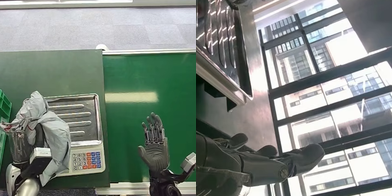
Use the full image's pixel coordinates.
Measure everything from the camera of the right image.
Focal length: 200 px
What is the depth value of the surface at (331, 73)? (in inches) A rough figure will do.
approximately 134 in
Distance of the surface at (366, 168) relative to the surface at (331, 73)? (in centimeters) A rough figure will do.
approximately 157 cm
